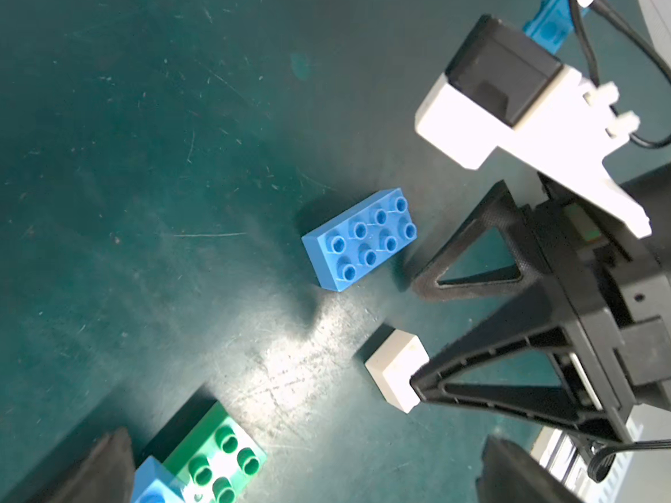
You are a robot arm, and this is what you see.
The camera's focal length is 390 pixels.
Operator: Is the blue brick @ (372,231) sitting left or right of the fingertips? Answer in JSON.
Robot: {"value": "right"}
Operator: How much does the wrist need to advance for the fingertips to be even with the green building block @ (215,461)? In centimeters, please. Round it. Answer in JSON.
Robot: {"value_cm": 5}
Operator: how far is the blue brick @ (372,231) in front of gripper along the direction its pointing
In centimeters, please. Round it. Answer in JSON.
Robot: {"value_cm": 14}
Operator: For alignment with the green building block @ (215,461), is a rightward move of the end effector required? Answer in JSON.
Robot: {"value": false}
